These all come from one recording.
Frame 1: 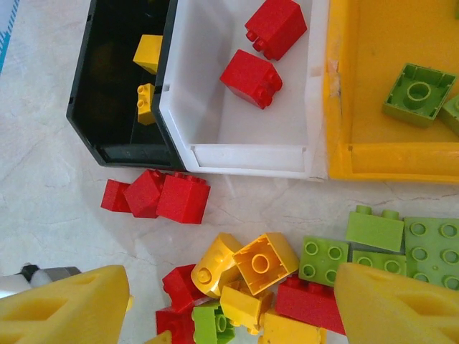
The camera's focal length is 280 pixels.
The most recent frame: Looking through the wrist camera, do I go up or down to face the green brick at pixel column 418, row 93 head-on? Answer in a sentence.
From the wrist cam's viewpoint, getting the tool on the green brick at pixel column 418, row 93 means going up.

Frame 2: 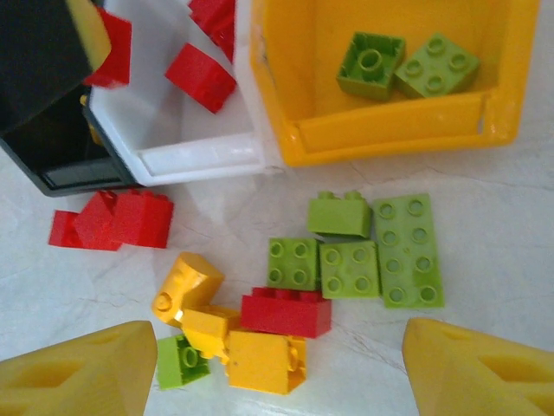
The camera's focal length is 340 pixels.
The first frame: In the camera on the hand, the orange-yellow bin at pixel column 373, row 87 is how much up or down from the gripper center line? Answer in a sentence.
Seen from the wrist camera, the orange-yellow bin at pixel column 373, row 87 sits off the gripper axis vertically, at 3.6 cm up.

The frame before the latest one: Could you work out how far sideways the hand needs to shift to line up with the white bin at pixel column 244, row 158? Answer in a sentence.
The side-to-side move that centers the gripper on the white bin at pixel column 244, row 158 is 1.2 cm right.

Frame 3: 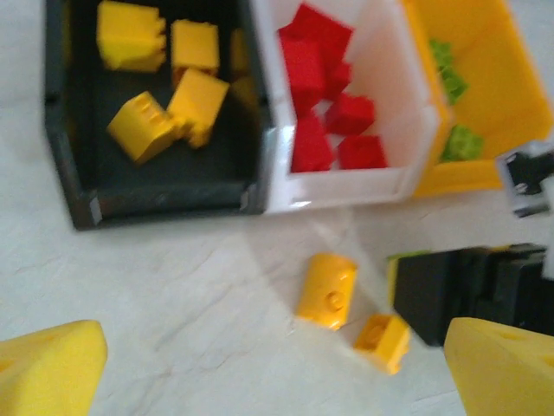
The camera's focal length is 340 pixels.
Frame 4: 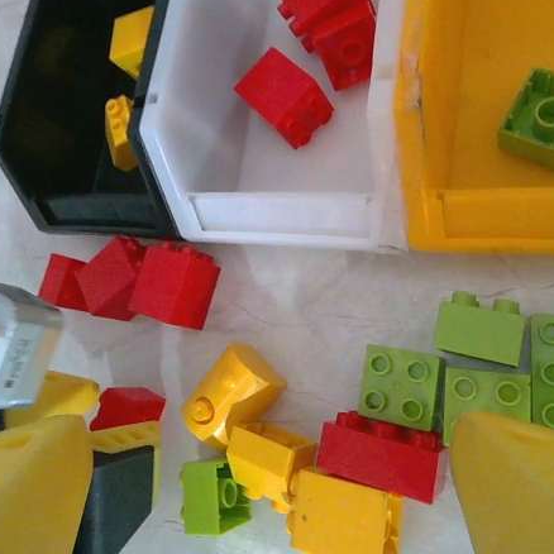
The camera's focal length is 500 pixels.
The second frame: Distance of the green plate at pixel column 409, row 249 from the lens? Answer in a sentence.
The photo places the green plate at pixel column 409, row 249 at a depth of 18.9 cm.

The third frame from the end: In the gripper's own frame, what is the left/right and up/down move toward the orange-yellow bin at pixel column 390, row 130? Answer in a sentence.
The horizontal and vertical correction to target the orange-yellow bin at pixel column 390, row 130 is 5.9 cm right and 3.1 cm up.

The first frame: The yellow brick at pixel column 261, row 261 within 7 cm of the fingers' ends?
No

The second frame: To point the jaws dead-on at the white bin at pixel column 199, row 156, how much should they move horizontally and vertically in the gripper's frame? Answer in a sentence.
The planar move that aligns the end effector with the white bin at pixel column 199, row 156 is 5.1 cm left and 0.3 cm up.

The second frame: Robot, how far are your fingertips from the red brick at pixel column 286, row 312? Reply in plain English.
Distance from the fingertips to the red brick at pixel column 286, row 312: 10.3 cm.

